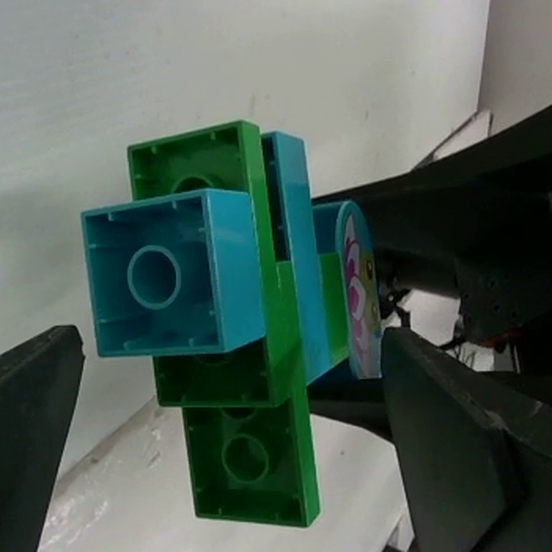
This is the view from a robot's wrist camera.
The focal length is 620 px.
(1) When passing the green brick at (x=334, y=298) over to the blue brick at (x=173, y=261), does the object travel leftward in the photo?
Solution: yes
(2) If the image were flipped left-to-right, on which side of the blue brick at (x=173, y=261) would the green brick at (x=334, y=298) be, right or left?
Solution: left
